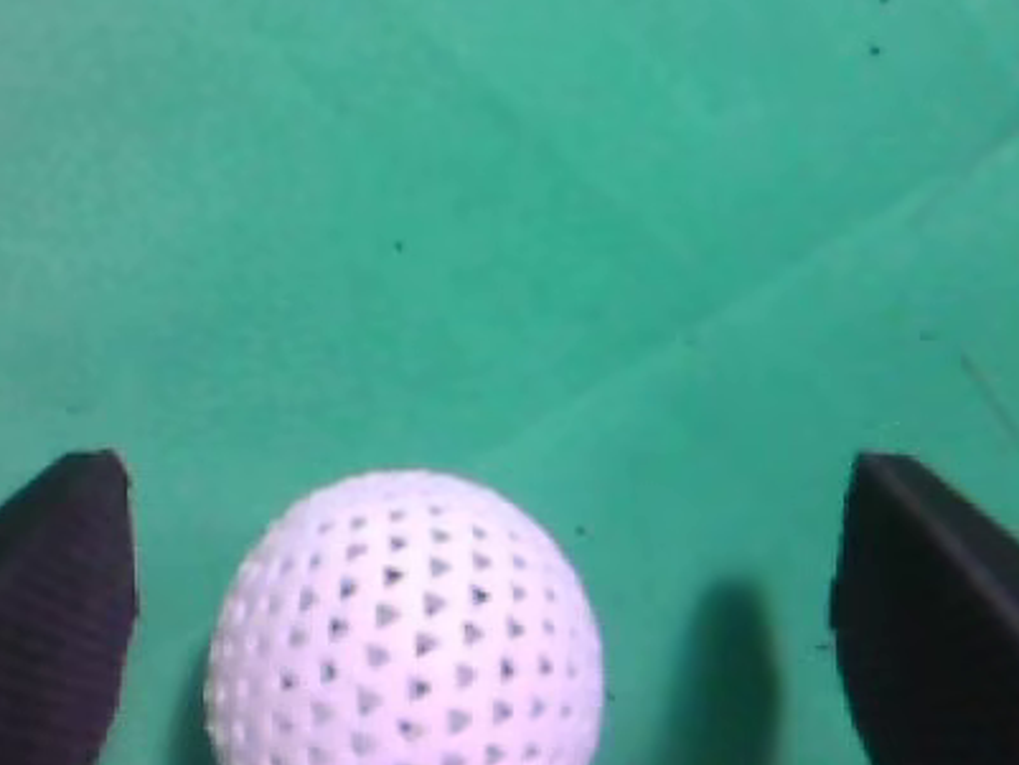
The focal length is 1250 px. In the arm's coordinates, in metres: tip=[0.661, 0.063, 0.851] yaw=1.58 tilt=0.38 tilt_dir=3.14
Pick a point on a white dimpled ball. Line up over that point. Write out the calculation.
White dimpled ball: at (407, 654)
Going straight down, the gripper lands at: (496, 544)
Offset right in the image: about -0.008 m
Offset up in the image: about -0.008 m
Image right, in the arm's axes = (cos(yaw), sin(yaw)) = (cos(1.58), sin(1.58)) = (-0.009, 1.000)
Image up, in the arm's axes = (-sin(yaw), cos(yaw)) = (-1.000, -0.009)
Move = offset right * image right + offset up * image up = -0.008 * (-0.009, 1.000) + (-0.008) * (-1.000, -0.009) = (0.008, -0.008) m
Goal = tip + move = (0.661, 0.063) + (0.008, -0.008) = (0.669, 0.055) m
Distance to move = sqrt(0.008^2 + (-0.008)^2) = 0.011 m
Lined up before moving (within 0.02 m)? 0.011 < 0.02, so yes
